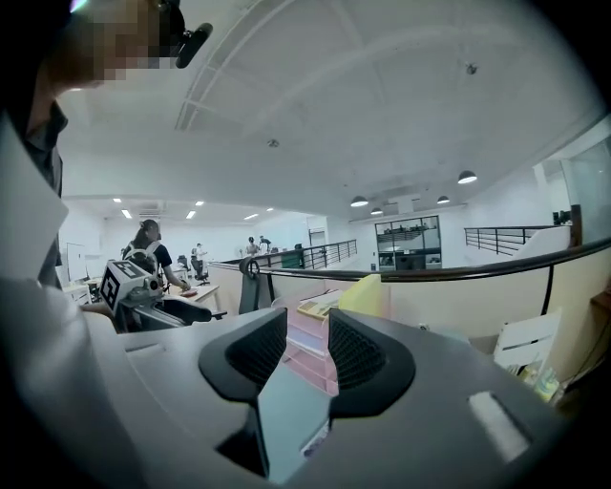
The scene depth at pixel (314, 146) is 3.15 m.
The scene depth at pixel (279, 109) is 2.04 m.
The distance from the camera to pixel (364, 116) comes out to 2.28 m.
Between pixel (204, 290) and pixel (256, 114), the one that lies farther from the camera is pixel (256, 114).
Between pixel (400, 123) and pixel (298, 284), the nearer to the camera turns out to be pixel (298, 284).
A straight line from pixel (204, 290) to pixel (298, 284) would be 1.37 m long.
